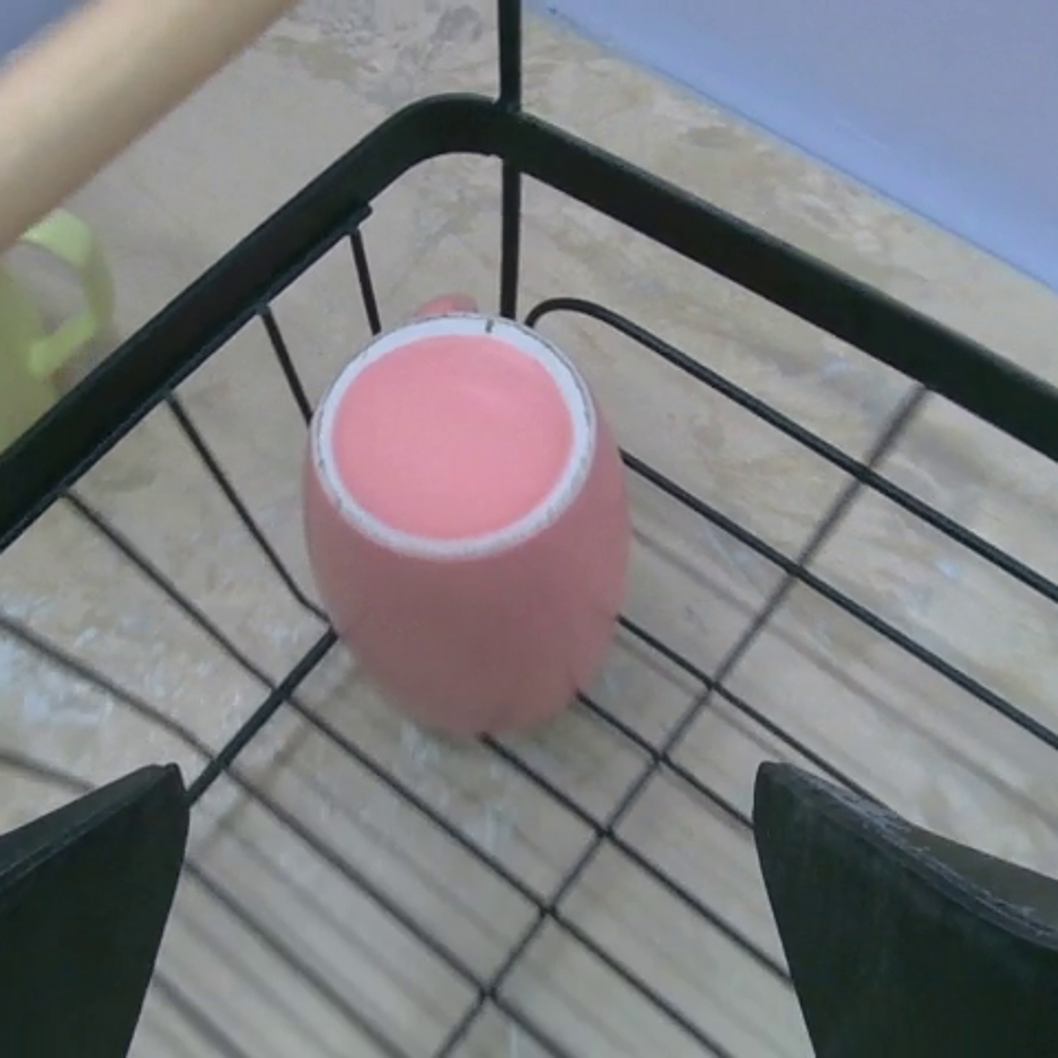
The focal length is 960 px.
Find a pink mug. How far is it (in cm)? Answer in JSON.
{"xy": [468, 534], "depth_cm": 18.5}
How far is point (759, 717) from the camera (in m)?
0.291
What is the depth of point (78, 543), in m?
0.330
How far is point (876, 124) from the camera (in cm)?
37.7
